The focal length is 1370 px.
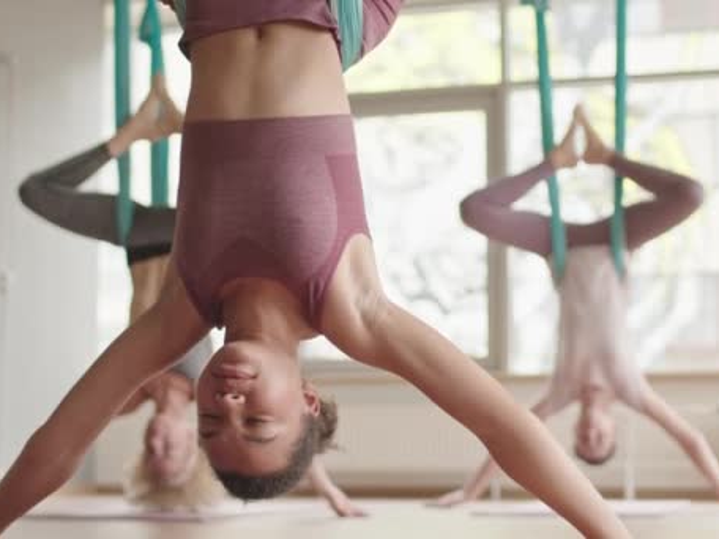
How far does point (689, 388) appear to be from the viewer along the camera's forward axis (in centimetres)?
733

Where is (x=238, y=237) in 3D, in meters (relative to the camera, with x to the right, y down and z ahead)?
(-0.23, -0.06, 2.56)

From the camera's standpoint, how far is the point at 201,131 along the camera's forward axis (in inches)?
106

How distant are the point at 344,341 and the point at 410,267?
17.7ft

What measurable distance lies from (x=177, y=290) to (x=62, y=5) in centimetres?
585

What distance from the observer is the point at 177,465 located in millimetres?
4852

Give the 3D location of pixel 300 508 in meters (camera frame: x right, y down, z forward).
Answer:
(-0.25, 0.99, 5.70)

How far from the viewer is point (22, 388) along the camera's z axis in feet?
24.6

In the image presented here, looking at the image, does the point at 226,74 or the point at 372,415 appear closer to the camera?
the point at 226,74

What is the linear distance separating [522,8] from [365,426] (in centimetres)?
258

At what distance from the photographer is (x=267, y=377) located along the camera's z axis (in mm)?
2351

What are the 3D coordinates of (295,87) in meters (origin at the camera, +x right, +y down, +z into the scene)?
(-0.13, -0.36, 2.69)

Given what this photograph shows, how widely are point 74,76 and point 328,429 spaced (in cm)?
585

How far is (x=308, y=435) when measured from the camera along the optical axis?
2506 mm

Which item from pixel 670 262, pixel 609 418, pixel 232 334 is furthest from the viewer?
pixel 670 262

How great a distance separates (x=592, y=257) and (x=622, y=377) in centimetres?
47

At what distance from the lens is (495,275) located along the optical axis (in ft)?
25.3

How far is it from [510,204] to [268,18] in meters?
2.50

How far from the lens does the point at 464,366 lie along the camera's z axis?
8.07 feet

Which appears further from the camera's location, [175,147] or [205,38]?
[175,147]

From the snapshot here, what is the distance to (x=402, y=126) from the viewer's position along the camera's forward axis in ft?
26.5

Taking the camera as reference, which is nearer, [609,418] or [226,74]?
[226,74]

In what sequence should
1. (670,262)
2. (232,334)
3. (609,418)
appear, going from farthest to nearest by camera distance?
(670,262)
(609,418)
(232,334)
